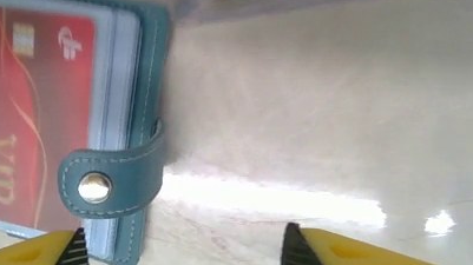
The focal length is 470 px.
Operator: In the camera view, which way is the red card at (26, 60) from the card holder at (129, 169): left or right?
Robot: left
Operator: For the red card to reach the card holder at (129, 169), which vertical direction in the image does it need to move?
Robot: down
